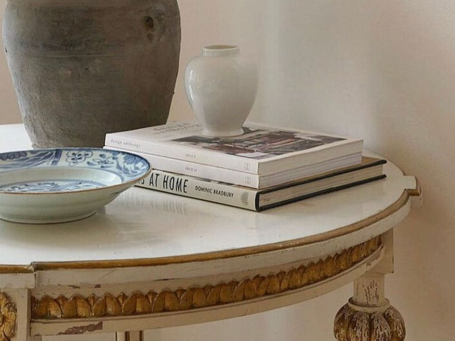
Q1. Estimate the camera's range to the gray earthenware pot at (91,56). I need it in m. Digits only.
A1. 2.141

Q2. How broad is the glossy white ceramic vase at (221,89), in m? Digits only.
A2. 0.103

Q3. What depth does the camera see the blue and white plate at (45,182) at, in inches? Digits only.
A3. 76.4

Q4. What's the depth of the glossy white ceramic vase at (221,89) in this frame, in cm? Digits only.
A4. 208.2

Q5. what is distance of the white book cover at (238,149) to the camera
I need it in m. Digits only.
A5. 2.004

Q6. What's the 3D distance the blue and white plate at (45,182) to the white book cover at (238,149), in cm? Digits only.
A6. 26.9

